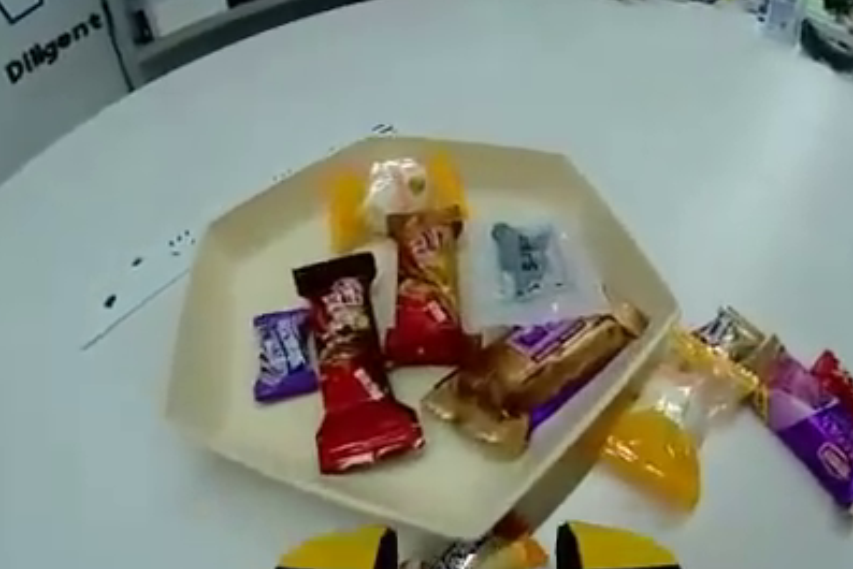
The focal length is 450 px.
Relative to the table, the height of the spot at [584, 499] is 0 inches.
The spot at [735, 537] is 0 inches above the table.
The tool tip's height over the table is 1 inch.
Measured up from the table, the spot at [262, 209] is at 1 inch.
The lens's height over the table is 6 inches.
